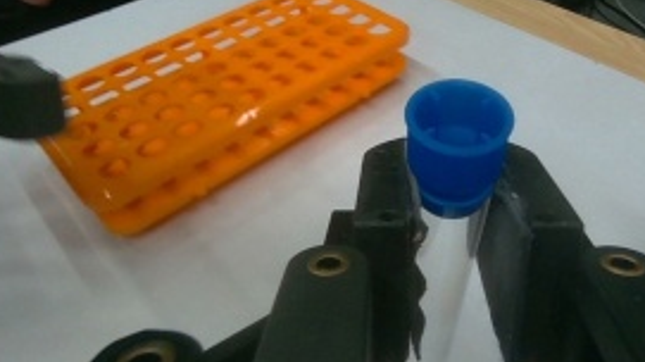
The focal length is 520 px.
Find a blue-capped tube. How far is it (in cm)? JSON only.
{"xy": [460, 115], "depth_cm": 7.4}
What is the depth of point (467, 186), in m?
0.070
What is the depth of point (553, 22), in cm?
51.4
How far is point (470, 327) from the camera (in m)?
0.258
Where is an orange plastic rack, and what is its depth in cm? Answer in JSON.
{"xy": [193, 105], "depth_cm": 32.0}
